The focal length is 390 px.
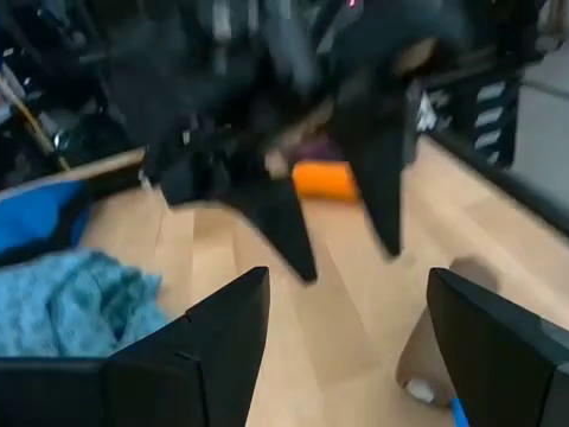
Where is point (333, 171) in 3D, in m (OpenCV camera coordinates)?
(0.064, -0.054, 0.493)

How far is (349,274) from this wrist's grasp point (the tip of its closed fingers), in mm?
281

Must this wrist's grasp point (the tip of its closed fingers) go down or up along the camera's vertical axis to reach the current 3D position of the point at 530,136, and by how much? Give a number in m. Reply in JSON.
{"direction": "up", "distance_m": 0.415}

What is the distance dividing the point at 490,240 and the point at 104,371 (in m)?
0.400

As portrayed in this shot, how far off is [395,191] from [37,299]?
0.948 ft

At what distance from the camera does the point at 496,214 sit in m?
0.399

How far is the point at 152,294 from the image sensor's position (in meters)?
0.406

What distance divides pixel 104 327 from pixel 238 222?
0.233 meters

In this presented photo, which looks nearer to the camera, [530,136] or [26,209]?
[26,209]

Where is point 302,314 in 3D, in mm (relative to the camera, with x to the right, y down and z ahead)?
(17, 94, 353)

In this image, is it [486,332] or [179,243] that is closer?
[486,332]

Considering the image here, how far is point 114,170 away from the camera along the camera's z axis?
748 millimetres

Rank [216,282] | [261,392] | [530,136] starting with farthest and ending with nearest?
[530,136] → [216,282] → [261,392]

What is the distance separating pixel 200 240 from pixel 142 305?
0.481 feet

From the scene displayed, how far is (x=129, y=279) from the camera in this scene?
379 millimetres

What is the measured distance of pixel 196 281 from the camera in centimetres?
43.9

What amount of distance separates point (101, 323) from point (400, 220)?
0.251 m

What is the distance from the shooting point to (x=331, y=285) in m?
0.376

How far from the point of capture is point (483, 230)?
38.4 centimetres

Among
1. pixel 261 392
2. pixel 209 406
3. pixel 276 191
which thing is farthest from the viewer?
pixel 261 392

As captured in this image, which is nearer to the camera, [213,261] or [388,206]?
[388,206]

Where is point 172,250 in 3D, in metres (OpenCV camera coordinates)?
(-0.142, 0.048, 0.500)

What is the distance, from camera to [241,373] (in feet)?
0.261

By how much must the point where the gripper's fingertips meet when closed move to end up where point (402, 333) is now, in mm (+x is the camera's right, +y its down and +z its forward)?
(80, 80, 202)

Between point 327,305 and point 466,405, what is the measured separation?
0.278 metres

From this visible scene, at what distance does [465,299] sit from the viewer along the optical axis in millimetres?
82

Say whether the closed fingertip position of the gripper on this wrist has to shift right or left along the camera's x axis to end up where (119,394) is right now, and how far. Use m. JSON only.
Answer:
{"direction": "left", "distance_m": 0.034}
